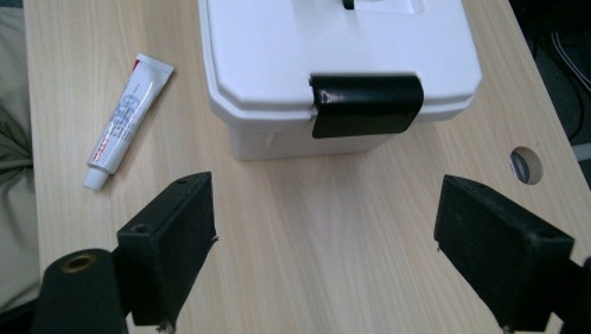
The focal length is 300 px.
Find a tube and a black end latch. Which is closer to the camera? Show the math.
Tube: at (151, 74), depth ≈ 28.8 cm
Black end latch: at (368, 105), depth ≈ 17.5 cm
Compare the depths: 17.5 < 28.8
Answer: black end latch
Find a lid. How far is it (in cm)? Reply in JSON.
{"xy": [286, 42], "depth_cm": 17.1}
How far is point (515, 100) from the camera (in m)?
0.404
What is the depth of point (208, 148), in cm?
29.5
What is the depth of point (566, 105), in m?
1.427
